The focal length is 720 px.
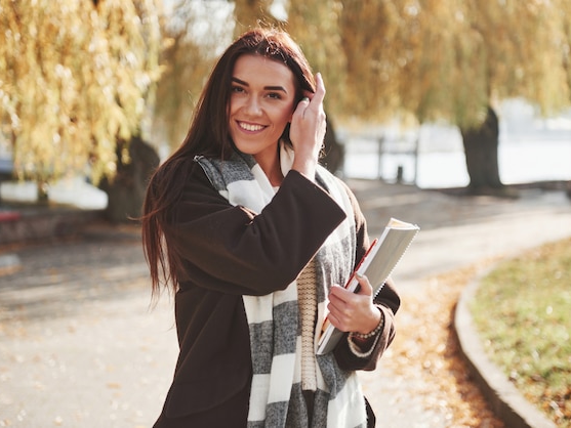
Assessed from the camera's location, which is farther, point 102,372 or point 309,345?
point 102,372

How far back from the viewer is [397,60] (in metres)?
14.0

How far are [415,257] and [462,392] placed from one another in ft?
21.4

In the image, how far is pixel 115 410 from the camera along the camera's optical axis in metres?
4.93

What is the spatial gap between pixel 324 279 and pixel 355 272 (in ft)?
0.31

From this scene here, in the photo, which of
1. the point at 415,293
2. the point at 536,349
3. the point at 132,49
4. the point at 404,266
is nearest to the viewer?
the point at 536,349

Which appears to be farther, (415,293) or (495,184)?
(495,184)

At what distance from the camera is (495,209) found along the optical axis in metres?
18.4

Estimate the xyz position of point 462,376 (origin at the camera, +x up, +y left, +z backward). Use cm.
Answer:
(-127, -139, -560)

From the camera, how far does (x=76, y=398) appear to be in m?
5.13

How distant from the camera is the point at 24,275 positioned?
32.9 feet

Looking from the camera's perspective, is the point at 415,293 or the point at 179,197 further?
the point at 415,293

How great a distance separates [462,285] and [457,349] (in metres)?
3.15

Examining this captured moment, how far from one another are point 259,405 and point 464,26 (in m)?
13.9

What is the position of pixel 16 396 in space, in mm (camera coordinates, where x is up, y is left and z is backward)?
(-1324, 1943, -5169)

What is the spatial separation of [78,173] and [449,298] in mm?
5282

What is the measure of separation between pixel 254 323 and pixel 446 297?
7.13m

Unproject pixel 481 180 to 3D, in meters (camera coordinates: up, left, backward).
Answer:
(1.04, -6.13, -22.41)

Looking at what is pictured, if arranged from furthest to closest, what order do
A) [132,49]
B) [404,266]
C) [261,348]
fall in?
1. [404,266]
2. [132,49]
3. [261,348]

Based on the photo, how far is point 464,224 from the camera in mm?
15561

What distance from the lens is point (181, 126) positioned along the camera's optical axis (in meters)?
13.4

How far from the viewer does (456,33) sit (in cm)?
1418

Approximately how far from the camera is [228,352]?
5.82ft
